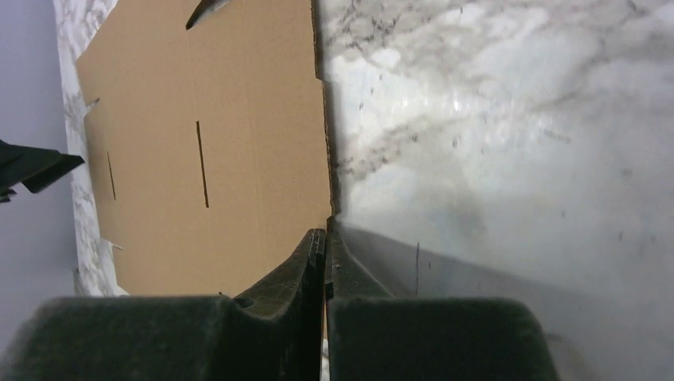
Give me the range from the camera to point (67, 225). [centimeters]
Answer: It's about 71.6 centimeters away.
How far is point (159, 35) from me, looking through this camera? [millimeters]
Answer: I'd estimate 269 millimeters.
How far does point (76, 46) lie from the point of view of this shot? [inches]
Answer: Close to 19.3 inches.
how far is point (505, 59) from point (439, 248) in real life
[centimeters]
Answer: I'd say 6.4 centimeters.
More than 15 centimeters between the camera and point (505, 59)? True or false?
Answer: False
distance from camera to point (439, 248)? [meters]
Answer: Roughly 0.121 meters.
